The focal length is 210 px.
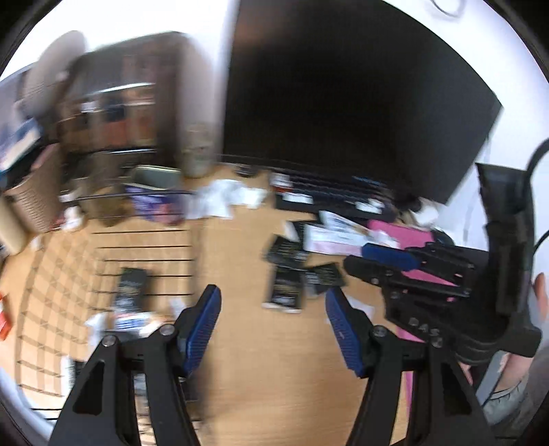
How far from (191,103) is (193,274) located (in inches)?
13.59

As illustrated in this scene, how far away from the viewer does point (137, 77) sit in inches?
8.41

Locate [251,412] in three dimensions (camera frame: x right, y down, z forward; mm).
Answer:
(-23, 209, 181)

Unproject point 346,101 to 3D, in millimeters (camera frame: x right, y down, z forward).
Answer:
(106, -188, 243)

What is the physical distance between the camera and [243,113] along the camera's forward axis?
26.0 cm

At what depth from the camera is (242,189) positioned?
417 mm

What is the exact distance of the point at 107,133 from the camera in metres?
0.252

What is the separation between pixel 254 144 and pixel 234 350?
28.9 centimetres

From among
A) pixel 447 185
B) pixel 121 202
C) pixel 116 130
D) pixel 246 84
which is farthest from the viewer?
pixel 447 185

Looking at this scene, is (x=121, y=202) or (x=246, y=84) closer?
(x=246, y=84)

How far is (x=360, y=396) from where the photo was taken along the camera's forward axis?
204 mm

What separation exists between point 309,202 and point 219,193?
0.570 feet

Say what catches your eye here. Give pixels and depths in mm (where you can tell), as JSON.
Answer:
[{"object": "keyboard", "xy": [336, 196], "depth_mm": 432}, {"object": "big dark monitor", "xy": [343, 96], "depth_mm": 238}, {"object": "white-and-pink box", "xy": [340, 237], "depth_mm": 350}, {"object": "scattered dark packets", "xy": [288, 271], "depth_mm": 298}, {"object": "dark packet", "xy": [129, 288], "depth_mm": 227}, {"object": "wire basket", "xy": [144, 247]}]

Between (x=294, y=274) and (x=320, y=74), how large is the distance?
0.926 ft

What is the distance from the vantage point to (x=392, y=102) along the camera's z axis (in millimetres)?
235

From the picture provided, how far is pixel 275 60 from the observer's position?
0.202 meters

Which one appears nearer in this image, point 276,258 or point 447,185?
point 276,258

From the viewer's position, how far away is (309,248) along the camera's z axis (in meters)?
0.332
